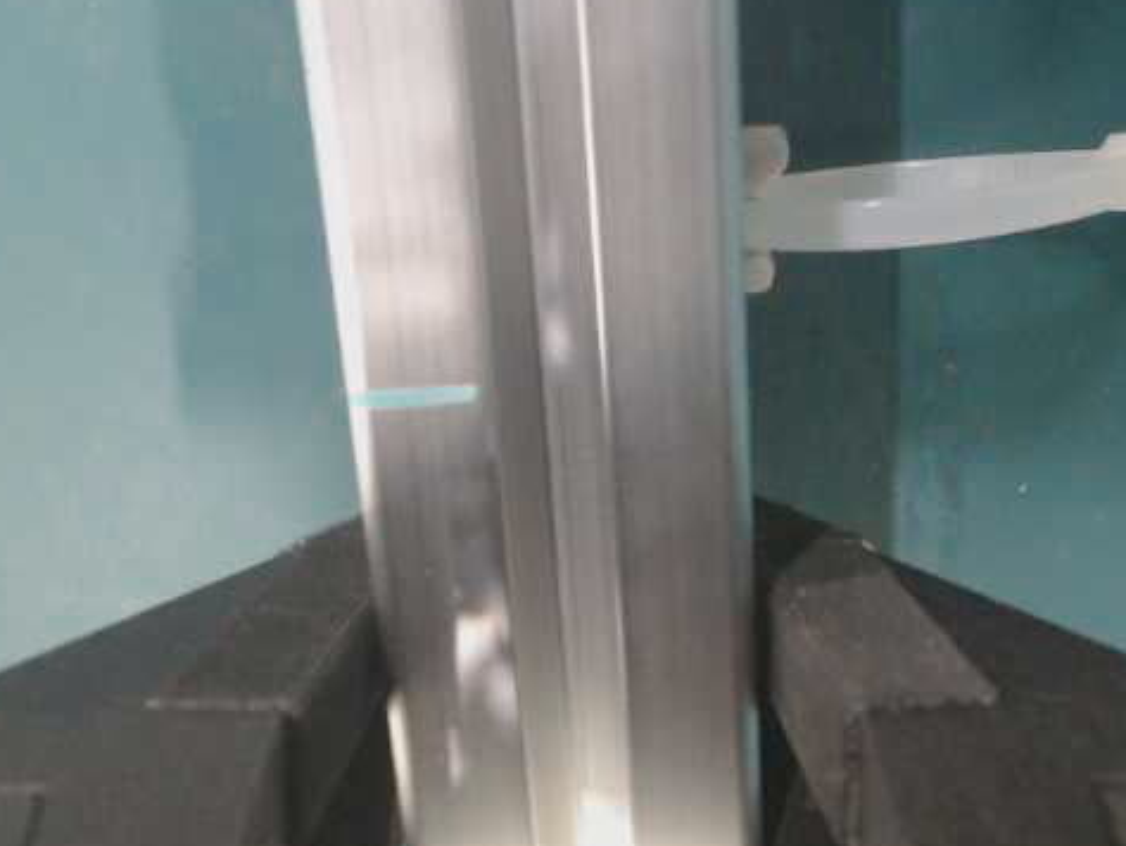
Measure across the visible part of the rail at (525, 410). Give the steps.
True span ≈ 3.0 cm
Edges: (351, 416), (742, 403)
Apparent span = √((742 − 351)² + (416 − 403)²) = 391 px
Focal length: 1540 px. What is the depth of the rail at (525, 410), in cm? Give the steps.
Distance from the camera = focal length × true span / apparent span = 1540 × 3.0 / 391 = 11.8 cm
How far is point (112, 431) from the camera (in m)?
0.181
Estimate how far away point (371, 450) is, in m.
0.118
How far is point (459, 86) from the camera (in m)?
0.109
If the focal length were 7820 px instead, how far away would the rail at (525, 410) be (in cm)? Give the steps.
Distance from the camera = focal length × true span / apparent span = 7820 × 3.0 / 391 = 60.0 cm
